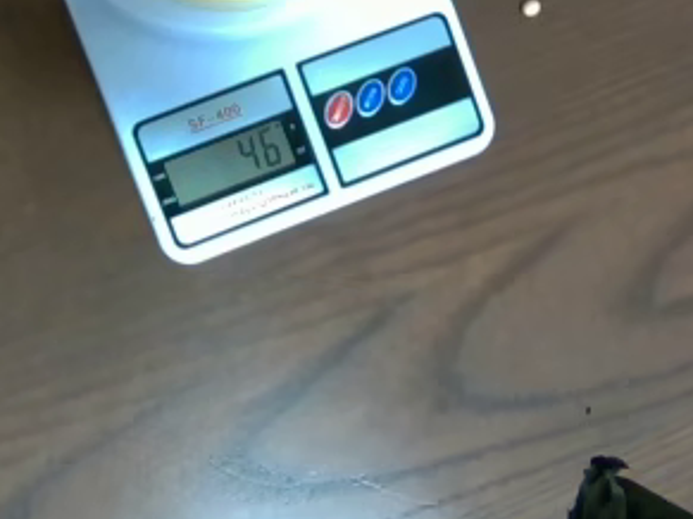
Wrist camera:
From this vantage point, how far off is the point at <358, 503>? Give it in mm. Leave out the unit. 334
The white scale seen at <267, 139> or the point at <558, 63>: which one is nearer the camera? white scale seen at <267, 139>
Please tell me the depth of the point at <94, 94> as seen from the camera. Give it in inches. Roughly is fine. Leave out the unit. 13
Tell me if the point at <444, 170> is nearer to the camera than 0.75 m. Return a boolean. True
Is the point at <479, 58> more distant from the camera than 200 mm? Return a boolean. True
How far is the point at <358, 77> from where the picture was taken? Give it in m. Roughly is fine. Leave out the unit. 0.33
